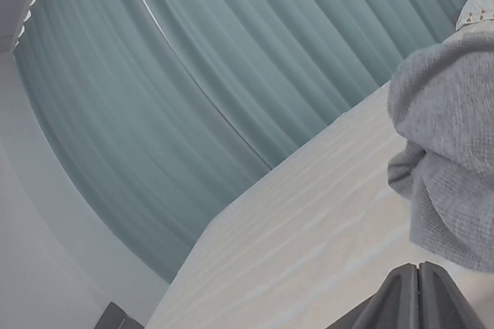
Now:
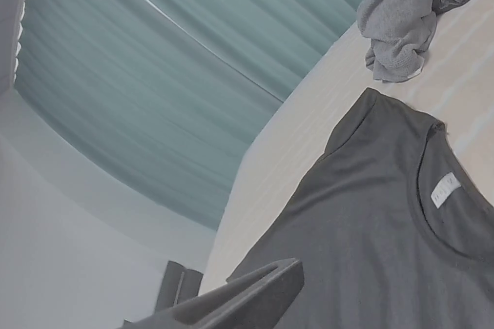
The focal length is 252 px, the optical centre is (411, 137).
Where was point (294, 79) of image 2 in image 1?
[289, 145]
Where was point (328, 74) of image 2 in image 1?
[324, 159]
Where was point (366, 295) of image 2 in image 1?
out of view
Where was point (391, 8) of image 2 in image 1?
[476, 81]
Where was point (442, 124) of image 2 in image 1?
out of view
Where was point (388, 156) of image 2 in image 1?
out of view
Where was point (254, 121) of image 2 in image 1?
[234, 181]
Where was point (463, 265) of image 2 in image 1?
out of view
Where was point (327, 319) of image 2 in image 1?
out of view
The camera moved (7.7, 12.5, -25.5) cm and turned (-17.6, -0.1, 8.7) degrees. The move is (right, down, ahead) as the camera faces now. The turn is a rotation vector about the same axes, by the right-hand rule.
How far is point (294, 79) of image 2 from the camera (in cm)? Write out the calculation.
In image 1: (289, 145)
Lens distortion: too large to triangulate
Depth by eye ≈ 158.5 cm
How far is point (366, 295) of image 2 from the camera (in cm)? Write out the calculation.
In image 1: out of view, so can't triangulate
Depth by eye ≈ 22.3 cm
